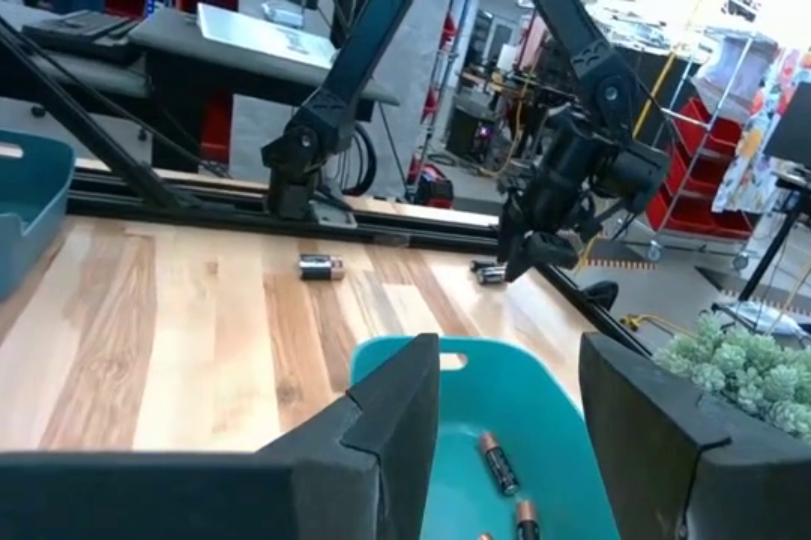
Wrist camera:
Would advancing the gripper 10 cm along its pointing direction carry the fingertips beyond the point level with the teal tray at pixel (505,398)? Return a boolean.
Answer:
False
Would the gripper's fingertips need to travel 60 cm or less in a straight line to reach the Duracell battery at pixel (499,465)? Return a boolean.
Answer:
True
